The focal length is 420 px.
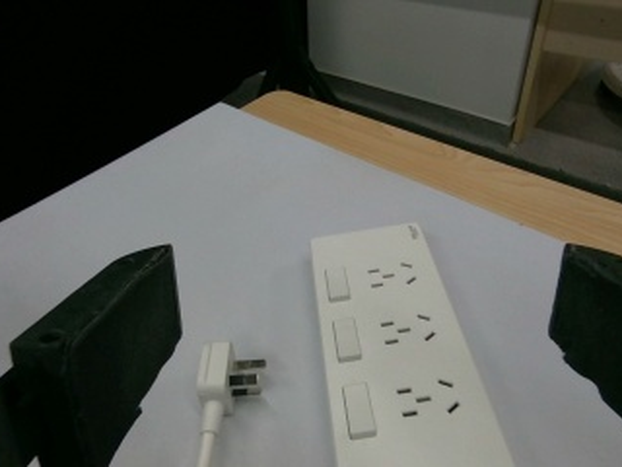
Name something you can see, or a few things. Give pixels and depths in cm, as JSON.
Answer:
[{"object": "white power strip", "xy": [397, 359], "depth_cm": 24.3}, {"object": "white plug", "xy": [226, 378], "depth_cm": 24.2}]

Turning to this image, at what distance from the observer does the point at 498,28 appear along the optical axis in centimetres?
124.3

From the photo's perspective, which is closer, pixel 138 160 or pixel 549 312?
pixel 549 312

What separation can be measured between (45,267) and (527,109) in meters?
1.423

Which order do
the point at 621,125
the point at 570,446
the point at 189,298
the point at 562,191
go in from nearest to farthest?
1. the point at 570,446
2. the point at 189,298
3. the point at 562,191
4. the point at 621,125

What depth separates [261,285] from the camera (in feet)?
1.083

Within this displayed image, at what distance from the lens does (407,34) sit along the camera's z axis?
4.815 feet

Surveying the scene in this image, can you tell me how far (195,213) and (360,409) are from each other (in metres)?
0.254

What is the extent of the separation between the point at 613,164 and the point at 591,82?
22.55 inches

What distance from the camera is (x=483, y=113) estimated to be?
1.451m

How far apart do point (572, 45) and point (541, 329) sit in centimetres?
122.3

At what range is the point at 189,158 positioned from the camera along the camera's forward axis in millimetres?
477

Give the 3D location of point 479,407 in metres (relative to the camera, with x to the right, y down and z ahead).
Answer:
(0.088, 0.091, 0.216)

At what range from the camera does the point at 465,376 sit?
0.751 feet

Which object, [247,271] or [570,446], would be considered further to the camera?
[247,271]

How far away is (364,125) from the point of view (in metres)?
0.517

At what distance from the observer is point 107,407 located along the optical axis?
2.72 inches

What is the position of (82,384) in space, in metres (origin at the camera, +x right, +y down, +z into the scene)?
(-0.033, 0.022, 0.063)
